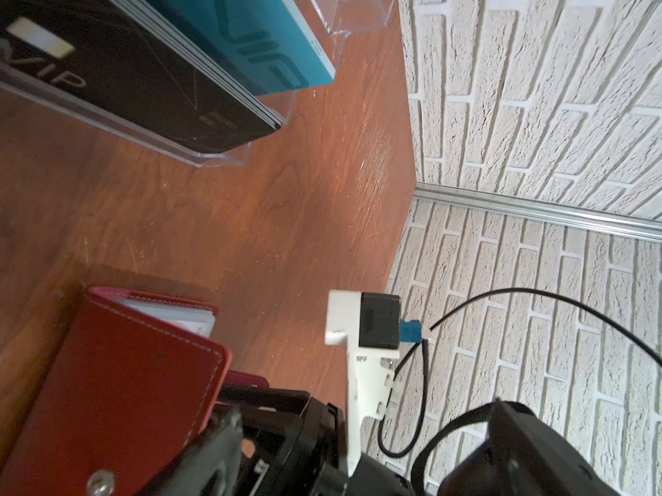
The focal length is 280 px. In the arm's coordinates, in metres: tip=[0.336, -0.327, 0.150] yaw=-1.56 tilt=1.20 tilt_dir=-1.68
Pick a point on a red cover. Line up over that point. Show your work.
Red cover: pixel (124, 404)
Going straight down, the gripper lands at: (103, 312)
Gap right in the image ≈ -0.024 m (as if seen from straight overhead; perspective puts the point's pixel right of the landing spot)
Gap up in the image ≈ -0.006 m
Image right, in the arm's axes = (cos(yaw), sin(yaw)) = (cos(-1.56), sin(-1.56)) = (0.011, -1.000)
Image up, in the arm's axes = (-sin(yaw), cos(yaw)) = (1.000, 0.011)
Move = gap right · image right + gap up · image up = -0.024 · (0.011, -1.000) + (-0.006) · (1.000, 0.011) = (-0.006, 0.024) m
Target = tip + move = (0.336, -0.327) + (-0.006, 0.024) = (0.330, -0.303) m
Distance to move = √((-0.006)² + 0.024²) = 0.025 m
Lined up to begin with (within 0.02 m)? 0.025 ≥ 0.02, so no
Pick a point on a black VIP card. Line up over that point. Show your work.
Black VIP card: pixel (80, 45)
Going straight down, the gripper lands at: (103, 312)
Gap right in the image ≈ 0.018 m (as if seen from straight overhead; perspective puts the point's pixel left of the landing spot)
Gap up in the image ≈ 0.099 m
Image right, in the arm's axes = (cos(yaw), sin(yaw)) = (cos(-1.56), sin(-1.56)) = (0.011, -1.000)
Image up, in the arm's axes = (-sin(yaw), cos(yaw)) = (1.000, 0.011)
Move = gap right · image right + gap up · image up = 0.018 · (0.011, -1.000) + 0.099 · (1.000, 0.011) = (0.099, -0.017) m
Target = tip + move = (0.336, -0.327) + (0.099, -0.017) = (0.435, -0.344) m
Distance to move = √(0.099² + (-0.017)²) = 0.100 m
Lined up to begin with (within 0.02 m)? 0.100 ≥ 0.02, so no
